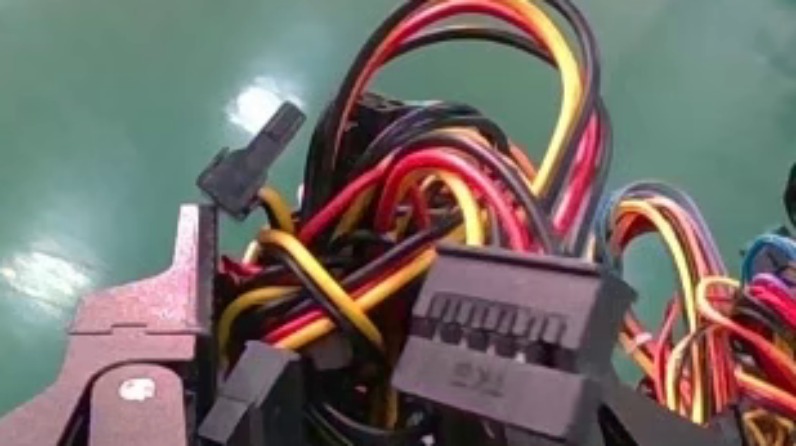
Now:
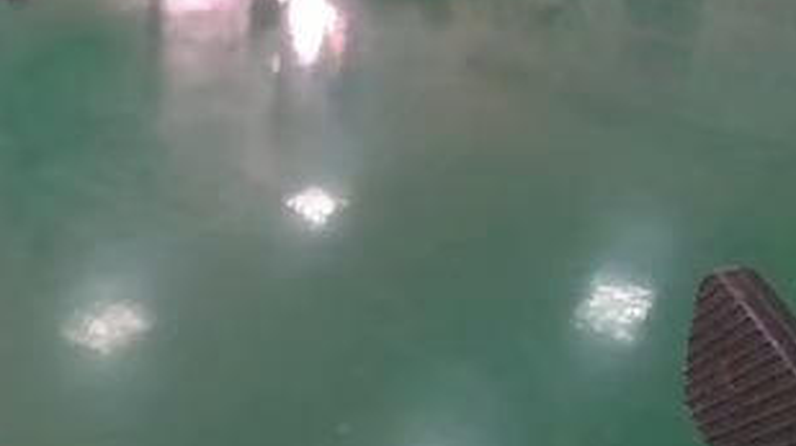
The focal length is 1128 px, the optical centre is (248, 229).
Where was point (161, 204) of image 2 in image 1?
out of view
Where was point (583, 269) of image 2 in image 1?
[247, 61]
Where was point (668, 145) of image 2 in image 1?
out of view
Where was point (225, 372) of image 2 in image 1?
out of view
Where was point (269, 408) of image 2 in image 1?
out of view
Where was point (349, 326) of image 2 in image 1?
[1, 63]
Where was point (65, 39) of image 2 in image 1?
out of view
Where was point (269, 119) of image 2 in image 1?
out of view
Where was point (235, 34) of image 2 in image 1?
out of view
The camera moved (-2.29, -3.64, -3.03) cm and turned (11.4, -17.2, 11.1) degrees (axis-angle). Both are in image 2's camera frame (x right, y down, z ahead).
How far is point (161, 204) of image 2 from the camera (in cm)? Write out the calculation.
Same point in image 1: out of view, so can't triangulate
Estimated depth ~ 239.9 cm
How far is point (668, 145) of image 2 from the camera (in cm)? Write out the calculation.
Same point in image 1: out of view, so can't triangulate
Estimated depth ~ 265.1 cm
